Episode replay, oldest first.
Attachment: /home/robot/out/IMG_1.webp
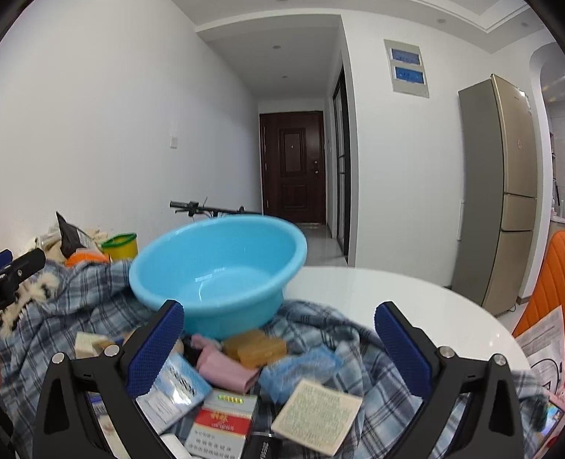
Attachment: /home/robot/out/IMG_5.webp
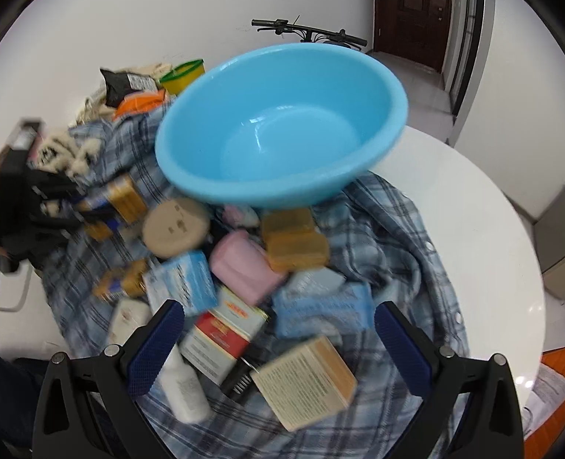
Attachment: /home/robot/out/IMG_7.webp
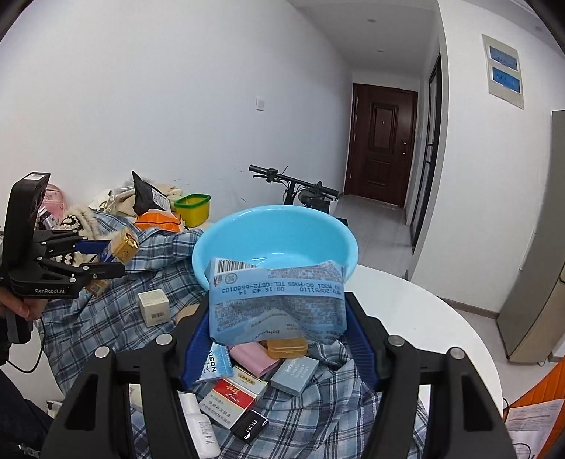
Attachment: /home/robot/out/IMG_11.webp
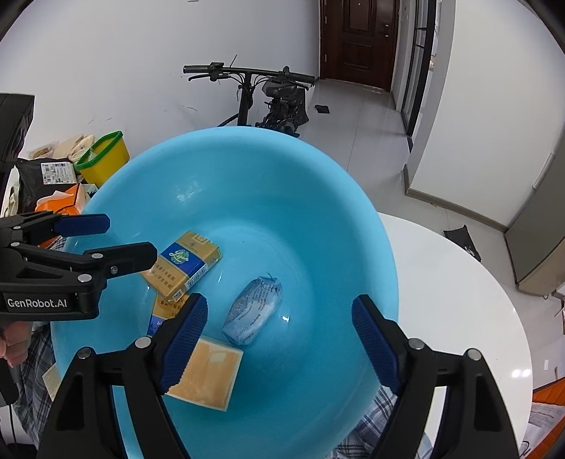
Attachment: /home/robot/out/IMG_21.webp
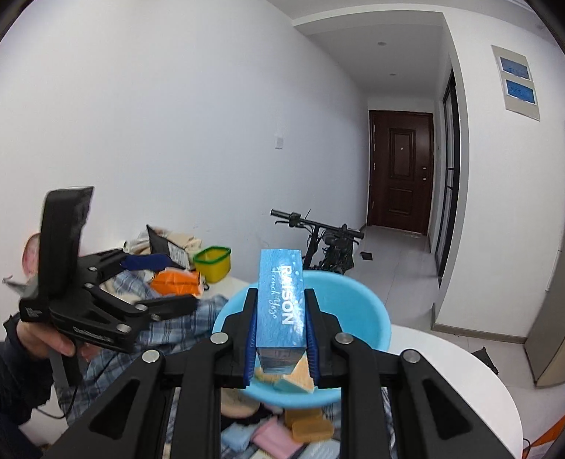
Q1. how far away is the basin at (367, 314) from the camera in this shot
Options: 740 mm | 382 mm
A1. 382 mm

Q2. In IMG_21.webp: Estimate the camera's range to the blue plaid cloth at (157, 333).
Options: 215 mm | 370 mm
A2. 370 mm

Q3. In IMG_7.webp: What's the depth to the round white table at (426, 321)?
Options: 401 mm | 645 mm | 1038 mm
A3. 401 mm

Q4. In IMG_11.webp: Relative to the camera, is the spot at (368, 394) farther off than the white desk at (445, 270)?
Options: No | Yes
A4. No

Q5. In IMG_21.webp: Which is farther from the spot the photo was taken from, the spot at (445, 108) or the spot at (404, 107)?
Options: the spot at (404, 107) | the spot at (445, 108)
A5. the spot at (404, 107)

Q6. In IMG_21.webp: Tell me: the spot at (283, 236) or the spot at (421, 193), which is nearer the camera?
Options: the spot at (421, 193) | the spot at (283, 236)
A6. the spot at (283, 236)

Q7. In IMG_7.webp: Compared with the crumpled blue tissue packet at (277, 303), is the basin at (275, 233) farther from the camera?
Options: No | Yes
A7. Yes

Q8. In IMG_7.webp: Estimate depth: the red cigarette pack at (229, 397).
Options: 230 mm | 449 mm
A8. 230 mm

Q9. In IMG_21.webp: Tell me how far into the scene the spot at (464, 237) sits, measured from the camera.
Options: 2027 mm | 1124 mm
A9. 1124 mm

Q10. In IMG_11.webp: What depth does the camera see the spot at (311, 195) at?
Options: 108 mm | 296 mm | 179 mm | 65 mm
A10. 179 mm

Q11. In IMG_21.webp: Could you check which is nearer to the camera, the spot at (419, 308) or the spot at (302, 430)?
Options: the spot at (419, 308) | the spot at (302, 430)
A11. the spot at (302, 430)

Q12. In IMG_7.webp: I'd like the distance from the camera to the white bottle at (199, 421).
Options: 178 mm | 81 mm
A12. 178 mm

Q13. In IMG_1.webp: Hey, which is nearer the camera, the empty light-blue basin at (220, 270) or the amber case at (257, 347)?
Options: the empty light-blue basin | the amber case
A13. the amber case

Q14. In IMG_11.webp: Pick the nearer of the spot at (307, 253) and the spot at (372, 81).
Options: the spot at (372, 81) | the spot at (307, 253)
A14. the spot at (307, 253)

